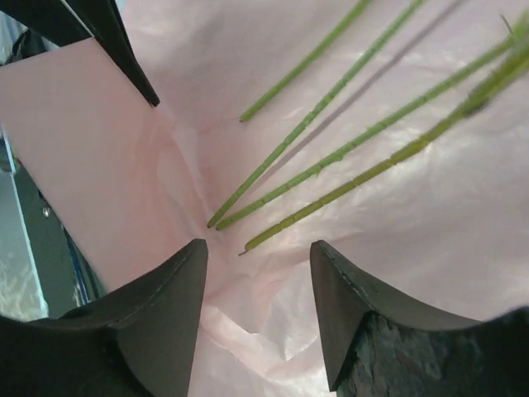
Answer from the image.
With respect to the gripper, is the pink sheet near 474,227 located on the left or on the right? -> right
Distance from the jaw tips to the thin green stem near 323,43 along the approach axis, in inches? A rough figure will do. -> approximately 7 inches
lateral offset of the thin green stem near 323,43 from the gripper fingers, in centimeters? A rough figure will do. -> right by 5 centimeters
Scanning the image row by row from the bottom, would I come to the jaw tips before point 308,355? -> no
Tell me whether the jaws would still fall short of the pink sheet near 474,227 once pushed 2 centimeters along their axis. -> yes
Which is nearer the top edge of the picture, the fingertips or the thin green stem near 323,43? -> the thin green stem near 323,43
